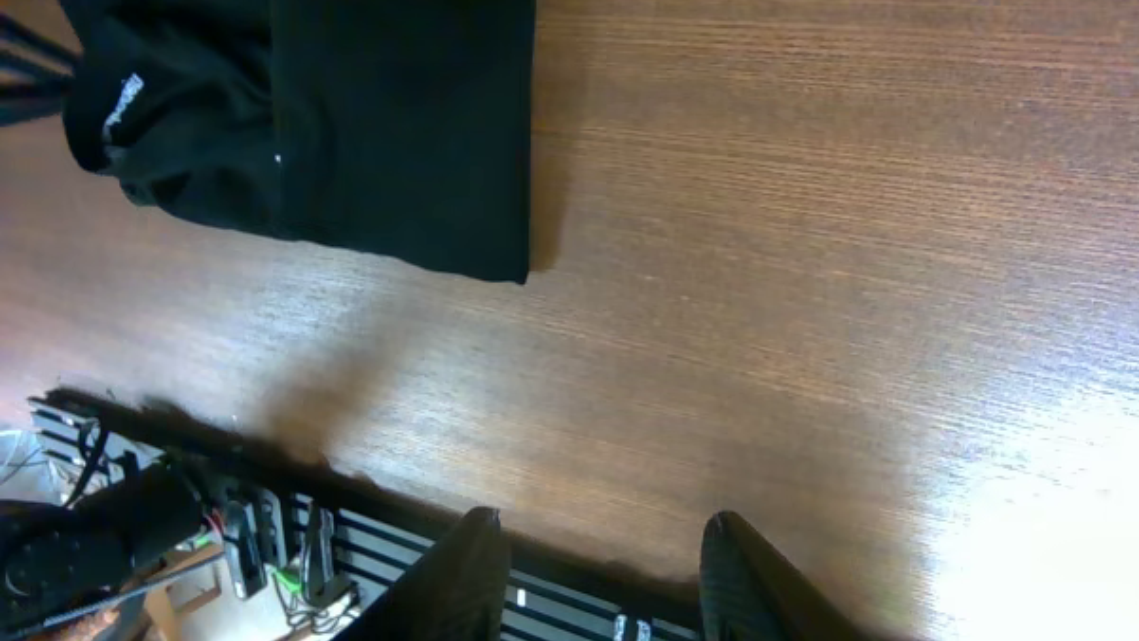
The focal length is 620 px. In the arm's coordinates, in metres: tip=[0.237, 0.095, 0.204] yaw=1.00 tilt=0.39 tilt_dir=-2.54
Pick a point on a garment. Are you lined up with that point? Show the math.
Garment: at (317, 124)
Going straight down, the gripper lands at: (767, 272)
Error right in the image ≈ -0.226 m
Error up in the image ≈ 0.067 m
Image right, in the arm's axes = (cos(yaw), sin(yaw)) = (cos(1.00), sin(1.00)) = (0.540, 0.841)
Image up, in the arm's axes = (-sin(yaw), cos(yaw)) = (-0.841, 0.540)
Move = error right · image right + error up · image up = -0.226 · (0.540, 0.841) + 0.067 · (-0.841, 0.540) = (-0.178, -0.154) m
Target = tip + move = (0.237, 0.095) + (-0.178, -0.154) = (0.059, -0.059) m
Length of the move = √((-0.178)² + (-0.154)²) = 0.235 m
Lined up (within 0.02 m)? 0.235 ≥ 0.02, so no
